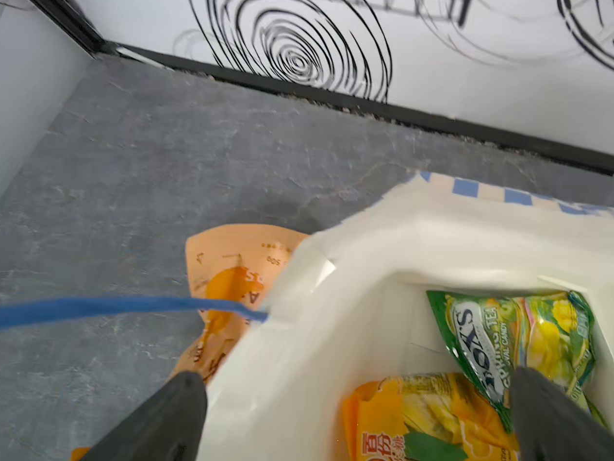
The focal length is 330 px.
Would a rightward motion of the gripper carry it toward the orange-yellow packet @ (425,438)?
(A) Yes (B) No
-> (A)
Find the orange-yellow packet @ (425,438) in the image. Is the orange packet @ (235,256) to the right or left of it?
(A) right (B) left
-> (B)
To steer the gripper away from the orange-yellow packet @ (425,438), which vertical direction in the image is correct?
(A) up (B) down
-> (A)
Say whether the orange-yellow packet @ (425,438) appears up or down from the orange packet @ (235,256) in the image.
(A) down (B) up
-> (A)
